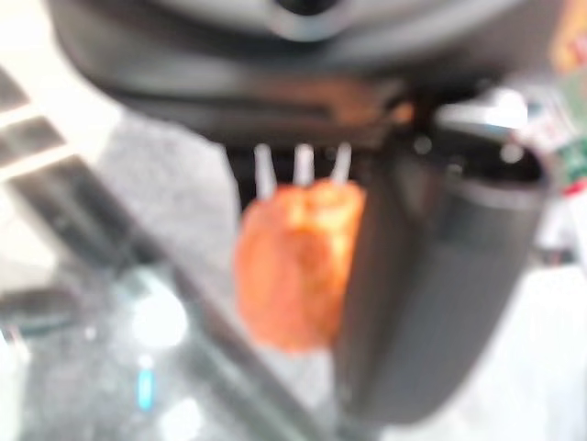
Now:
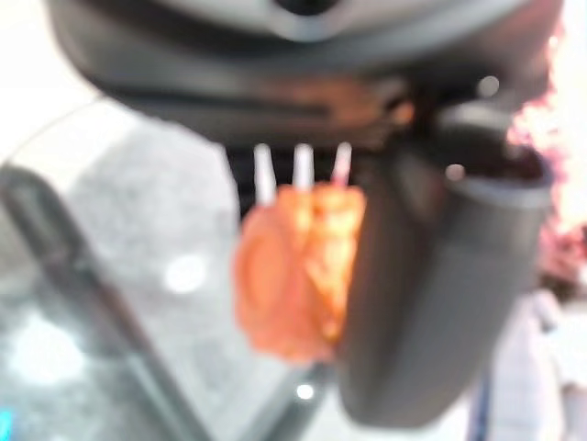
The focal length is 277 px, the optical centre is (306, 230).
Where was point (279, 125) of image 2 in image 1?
on the gripper
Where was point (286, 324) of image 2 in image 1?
moved
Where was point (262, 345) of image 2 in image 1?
moved
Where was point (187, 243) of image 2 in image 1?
hidden
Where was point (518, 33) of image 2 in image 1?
on the gripper
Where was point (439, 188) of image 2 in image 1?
on the gripper
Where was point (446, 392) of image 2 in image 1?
on the gripper
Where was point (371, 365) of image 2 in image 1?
on the gripper
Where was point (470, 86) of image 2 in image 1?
on the gripper
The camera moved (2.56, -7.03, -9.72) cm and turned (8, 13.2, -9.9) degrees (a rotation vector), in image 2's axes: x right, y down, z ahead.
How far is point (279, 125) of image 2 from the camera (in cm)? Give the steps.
In image 1: it moves with the camera, so can't triangulate
Depth by eye ≈ 6.7 cm
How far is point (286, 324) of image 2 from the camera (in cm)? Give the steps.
In image 1: it moved, so can't triangulate
Depth by eye ≈ 11.0 cm
